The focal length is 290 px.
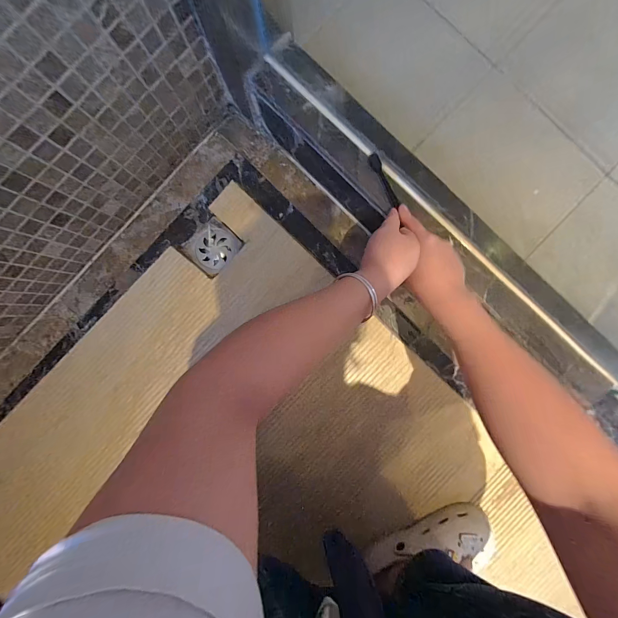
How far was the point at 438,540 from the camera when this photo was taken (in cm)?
51.0

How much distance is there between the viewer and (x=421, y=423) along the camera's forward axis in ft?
1.878

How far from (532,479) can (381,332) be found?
33.4 cm

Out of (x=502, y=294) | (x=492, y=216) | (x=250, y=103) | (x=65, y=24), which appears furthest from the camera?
(x=492, y=216)

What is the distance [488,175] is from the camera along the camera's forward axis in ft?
2.130

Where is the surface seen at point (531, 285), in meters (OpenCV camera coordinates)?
(0.338, -0.036, 0.443)

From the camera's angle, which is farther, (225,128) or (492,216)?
(492,216)

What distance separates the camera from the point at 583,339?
0.445 meters

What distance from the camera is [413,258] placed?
352mm

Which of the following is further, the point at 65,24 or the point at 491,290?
the point at 491,290

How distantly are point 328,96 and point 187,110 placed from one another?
0.243 meters

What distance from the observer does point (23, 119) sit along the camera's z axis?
0.331m

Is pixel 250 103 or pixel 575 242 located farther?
pixel 575 242

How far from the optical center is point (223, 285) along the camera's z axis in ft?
1.882

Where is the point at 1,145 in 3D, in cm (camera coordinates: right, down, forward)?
(-34.2, -18.2, 32.4)

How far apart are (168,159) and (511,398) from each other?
649mm

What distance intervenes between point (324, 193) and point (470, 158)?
36.1cm

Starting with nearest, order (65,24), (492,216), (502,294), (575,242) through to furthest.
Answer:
(65,24) < (502,294) < (575,242) < (492,216)

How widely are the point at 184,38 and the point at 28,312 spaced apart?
54.5 cm

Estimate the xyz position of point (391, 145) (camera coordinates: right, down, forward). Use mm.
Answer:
(127, -251, 449)

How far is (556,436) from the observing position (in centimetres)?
24.8

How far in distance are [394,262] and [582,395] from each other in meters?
0.384

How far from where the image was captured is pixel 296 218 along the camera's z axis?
0.589 metres
